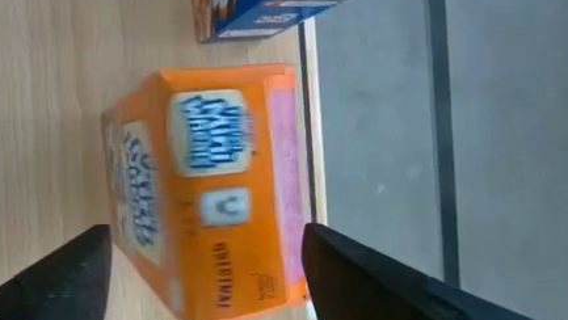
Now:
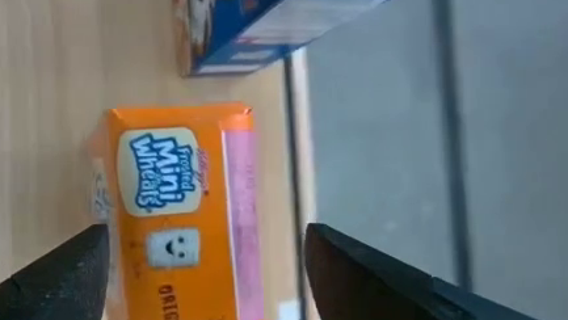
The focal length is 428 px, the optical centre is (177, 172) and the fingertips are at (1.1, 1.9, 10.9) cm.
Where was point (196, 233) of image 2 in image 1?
[246, 192]
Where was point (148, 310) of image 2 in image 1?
[202, 266]
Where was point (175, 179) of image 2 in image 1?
[224, 139]
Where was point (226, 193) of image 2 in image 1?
[272, 153]
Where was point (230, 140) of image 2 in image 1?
[276, 101]
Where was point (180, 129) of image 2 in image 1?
[228, 90]
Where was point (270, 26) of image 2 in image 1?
out of view
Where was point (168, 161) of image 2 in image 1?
[218, 123]
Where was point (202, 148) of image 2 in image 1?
[250, 109]
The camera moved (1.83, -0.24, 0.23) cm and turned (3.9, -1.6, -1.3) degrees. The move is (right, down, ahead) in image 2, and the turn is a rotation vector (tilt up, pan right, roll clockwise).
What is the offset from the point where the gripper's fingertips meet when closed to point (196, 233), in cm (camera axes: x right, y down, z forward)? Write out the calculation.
Match in image 1: (246, 192)
Lens distortion: small
Corrected for the turn = (246, 192) rotated by (-3.9, 1.6, 1.3) degrees = (258, 223)
Disparity in x = 258 - 196 = 62 px
Pixels from centre = 258 - 177 = 81 px
Depth = (focal length * move right - pixels from centre * move ahead) / disparity = (428 * 1.83 - 81 * 0.23) / 62 = (783.24 - 18.63) / 62 = 764.61 / 62 = 12.3 cm
Right of the camera = (x - centre x) * depth / focal length = (196 - 177) * 12.3 / 428 = 0.5 cm
Down from the camera = (y - centre y) * depth / focal length = (233 - 172) * 12.3 / 428 = 1.8 cm
Offset = (right, down, depth) - fingertips = (0.5, 1.8, 12.3) - (1.1, 1.9, 10.9) = (-0.6, -0.1, 1.4) cm
Between the fingers? maybe
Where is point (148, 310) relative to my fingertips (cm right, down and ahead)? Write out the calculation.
Match in image 1: (202, 266)
Lens distortion: small
Corrected for the turn = (202, 266) rotated by (-3.9, 1.6, 1.3) degrees = (212, 298)
Disparity in x = 212 - 148 = 64 px
Pixels from centre = 212 - 177 = 35 px
Depth = (focal length * move right - pixels from centre * move ahead) / disparity = (428 * 1.83 - 35 * 0.23) / 64 = (783.24 - 8.05) / 64 = 775.19 / 64 = 12.1 cm
Right of the camera = (x - centre x) * depth / focal length = (148 - 177) * 12.1 / 428 = -0.8 cm
Down from the camera = (y - centre y) * depth / focal length = (310 - 172) * 12.1 / 428 = 3.9 cm
Offset = (right, down, depth) - fingertips = (-0.8, 3.9, 12.1) - (1.1, 1.9, 10.9) = (-1.9, 2.0, 1.2) cm
Between the fingers? no
